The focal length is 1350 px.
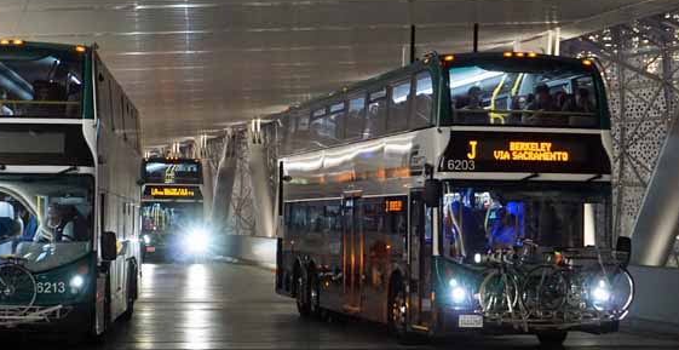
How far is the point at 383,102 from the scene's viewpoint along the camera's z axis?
20160 mm

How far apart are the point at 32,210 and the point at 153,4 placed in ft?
34.1

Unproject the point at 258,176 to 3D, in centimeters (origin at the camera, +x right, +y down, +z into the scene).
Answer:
(-375, 6, 6230)

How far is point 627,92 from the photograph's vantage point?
121 feet

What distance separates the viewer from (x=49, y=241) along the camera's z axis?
17013 mm

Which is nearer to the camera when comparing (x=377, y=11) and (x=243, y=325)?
(x=243, y=325)

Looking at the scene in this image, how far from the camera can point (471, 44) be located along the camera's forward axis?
3314cm

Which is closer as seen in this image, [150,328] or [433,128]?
[433,128]

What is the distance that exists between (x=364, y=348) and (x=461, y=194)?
288cm

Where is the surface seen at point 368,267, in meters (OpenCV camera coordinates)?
(0.44, 1.39, 20.41)

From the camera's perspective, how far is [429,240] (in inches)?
694

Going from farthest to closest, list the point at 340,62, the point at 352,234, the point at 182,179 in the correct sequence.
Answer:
the point at 182,179
the point at 340,62
the point at 352,234

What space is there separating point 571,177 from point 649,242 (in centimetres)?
955

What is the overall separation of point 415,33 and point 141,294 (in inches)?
352

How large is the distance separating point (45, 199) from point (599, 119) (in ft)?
24.0

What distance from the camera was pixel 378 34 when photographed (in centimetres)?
3156

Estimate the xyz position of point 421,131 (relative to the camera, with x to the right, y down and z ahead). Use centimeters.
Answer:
(110, -58, 1803)

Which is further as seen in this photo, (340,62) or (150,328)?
(340,62)

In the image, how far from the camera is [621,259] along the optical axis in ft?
57.3

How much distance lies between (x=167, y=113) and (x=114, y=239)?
36947 millimetres

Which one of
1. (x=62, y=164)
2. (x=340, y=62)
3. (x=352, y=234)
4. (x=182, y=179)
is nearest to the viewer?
(x=62, y=164)

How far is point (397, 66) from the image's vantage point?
3842cm

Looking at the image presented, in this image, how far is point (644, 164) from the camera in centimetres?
3699
